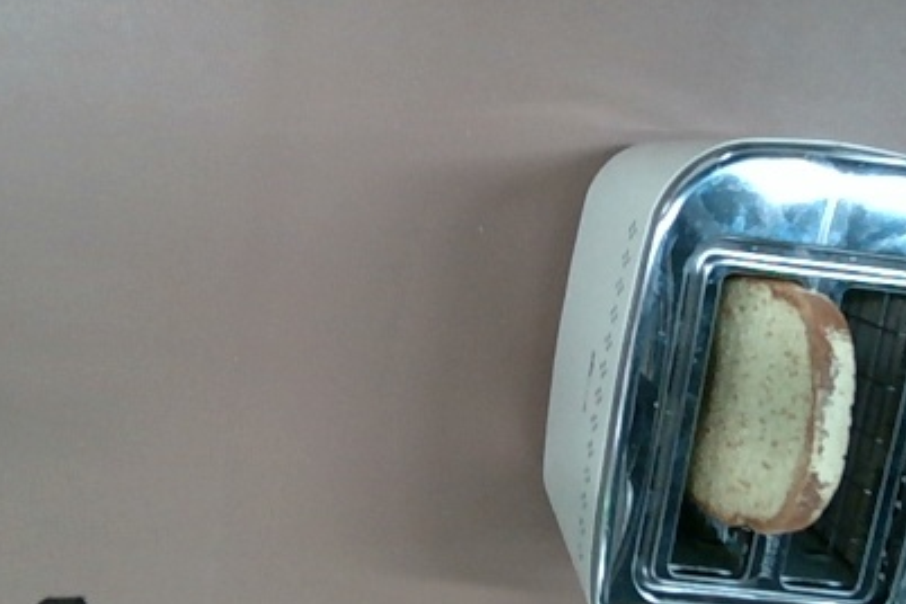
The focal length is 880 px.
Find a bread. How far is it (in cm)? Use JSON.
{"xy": [769, 458], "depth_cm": 35.0}
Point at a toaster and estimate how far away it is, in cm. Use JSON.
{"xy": [884, 233], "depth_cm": 36.2}
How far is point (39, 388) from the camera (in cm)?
56.3
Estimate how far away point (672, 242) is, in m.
0.363
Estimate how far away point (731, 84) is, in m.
0.527
